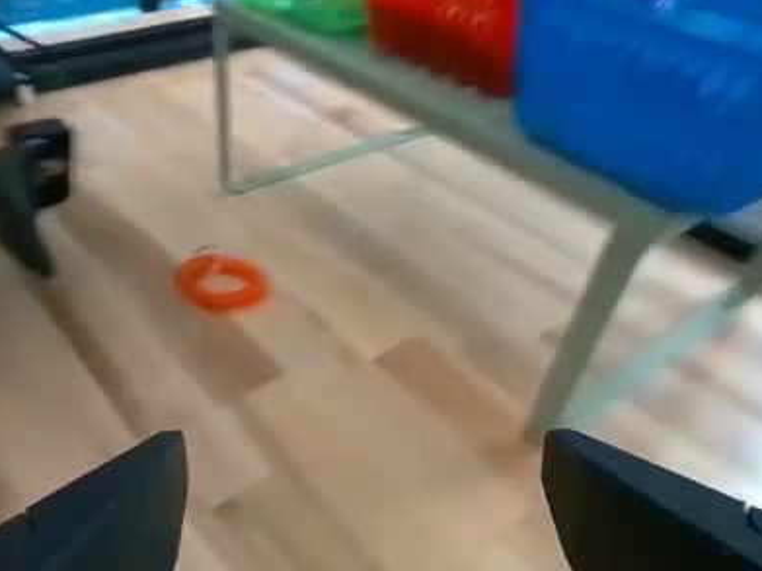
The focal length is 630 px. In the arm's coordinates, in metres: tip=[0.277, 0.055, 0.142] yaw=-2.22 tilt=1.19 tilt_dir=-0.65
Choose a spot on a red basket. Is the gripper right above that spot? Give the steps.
Red basket: pixel (451, 32)
Where the gripper would land: below the picture
Error right in the picture ≈ 0.048 m
Error up in the picture ≈ 0.236 m
Picture right, in the arm's axes = (cos(yaw), sin(yaw)) = (cos(-2.22), sin(-2.22)) = (-0.605, -0.797)
Picture up, in the arm's axes = (-sin(yaw), cos(yaw)) = (0.797, -0.605)
Move = error right × picture right + error up × picture up = 0.048 × (-0.605, -0.797) + 0.236 × (0.797, -0.605) = (0.159, -0.181) m
New position = tip + move = (0.277, 0.055) + (0.159, -0.181) = (0.436, -0.126) m
Distance to move = √(0.159² + (-0.181)²) = 0.241 m
Lined up (within 0.02 m)? 0.241 ≥ 0.02, so no
